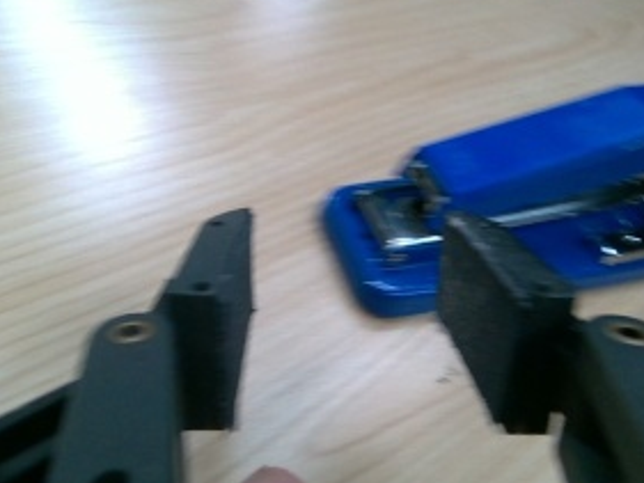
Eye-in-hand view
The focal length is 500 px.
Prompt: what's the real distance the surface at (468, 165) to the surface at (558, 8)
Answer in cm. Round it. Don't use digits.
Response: Thirty centimetres.

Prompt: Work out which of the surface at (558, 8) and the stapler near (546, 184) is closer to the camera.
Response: The stapler near (546, 184).

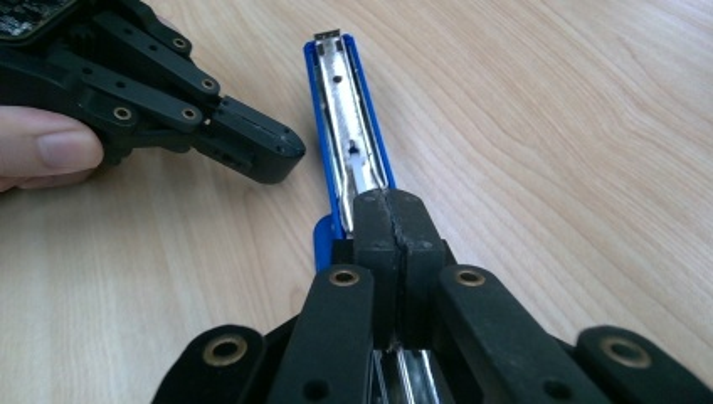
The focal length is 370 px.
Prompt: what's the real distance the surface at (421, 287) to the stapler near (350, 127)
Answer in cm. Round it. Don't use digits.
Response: Nine centimetres.

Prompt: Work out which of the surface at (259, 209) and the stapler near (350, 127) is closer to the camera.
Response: The stapler near (350, 127).

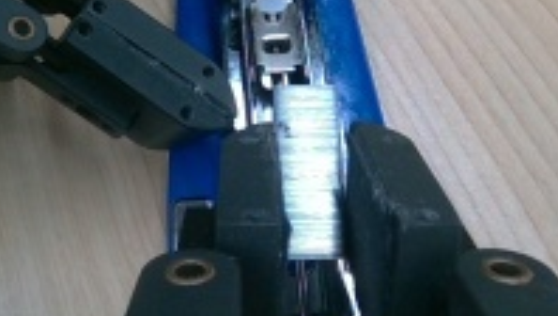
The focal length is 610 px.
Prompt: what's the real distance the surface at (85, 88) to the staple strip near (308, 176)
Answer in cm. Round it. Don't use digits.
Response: Six centimetres.

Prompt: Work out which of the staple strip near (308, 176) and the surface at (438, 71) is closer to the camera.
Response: The staple strip near (308, 176).

